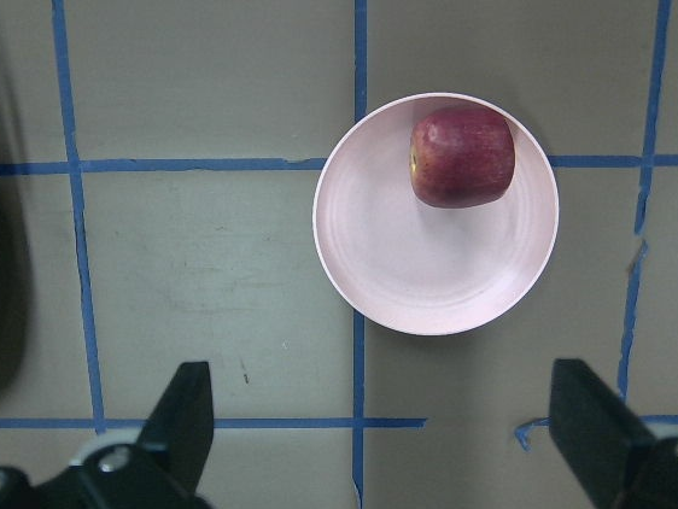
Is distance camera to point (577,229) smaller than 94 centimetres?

Yes.

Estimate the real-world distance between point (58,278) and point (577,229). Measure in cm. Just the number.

44.7

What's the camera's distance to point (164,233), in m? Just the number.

0.480

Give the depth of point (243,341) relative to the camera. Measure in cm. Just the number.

50.3

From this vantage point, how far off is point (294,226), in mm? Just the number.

478

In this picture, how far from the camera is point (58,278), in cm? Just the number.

49.0

